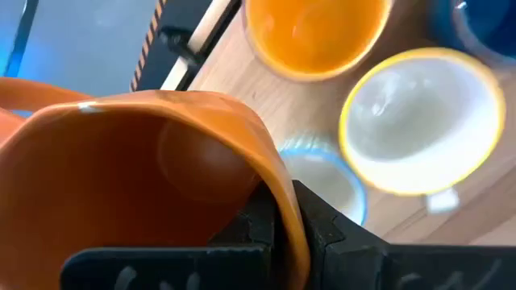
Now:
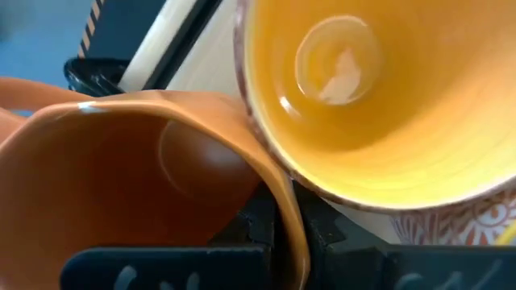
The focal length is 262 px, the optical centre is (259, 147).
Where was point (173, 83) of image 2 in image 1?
[222, 40]
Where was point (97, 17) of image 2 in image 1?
[164, 1]
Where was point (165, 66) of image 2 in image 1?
[218, 31]
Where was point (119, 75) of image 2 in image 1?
[188, 38]
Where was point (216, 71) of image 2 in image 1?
[248, 32]
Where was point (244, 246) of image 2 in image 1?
on the gripper
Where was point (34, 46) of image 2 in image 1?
[114, 27]
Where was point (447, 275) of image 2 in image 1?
on the gripper
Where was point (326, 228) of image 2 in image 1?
on the gripper
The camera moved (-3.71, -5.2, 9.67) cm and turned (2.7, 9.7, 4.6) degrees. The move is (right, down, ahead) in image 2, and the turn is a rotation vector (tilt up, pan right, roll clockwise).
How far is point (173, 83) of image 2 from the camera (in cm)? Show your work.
Match in image 1: (222, 40)
Lens distortion: small
Corrected for the turn = (222, 40) rotated by (-2.7, -9.7, -4.6) degrees = (168, 55)
Parallax in y = 55 - 83 = -28 px
Pixels from centre = 55 - 147 = -92 px
Depth = (focal length · move down - pixels from centre · move ahead) / parallax = (262 · (-5.2) - (-92) · 9.67) / (-28) = (-1362.4 - (-889.64)) / (-28) = -472.76 / (-28) = 16.9 cm
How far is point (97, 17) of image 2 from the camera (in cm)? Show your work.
Match in image 1: (164, 1)
Lens distortion: small
Corrected for the turn = (164, 1) rotated by (-2.7, -9.7, -4.6) degrees = (101, 16)
Parallax in x = 101 - 97 = 4 px, too small to triangulate
Estimated depth ≈ 99.2 cm
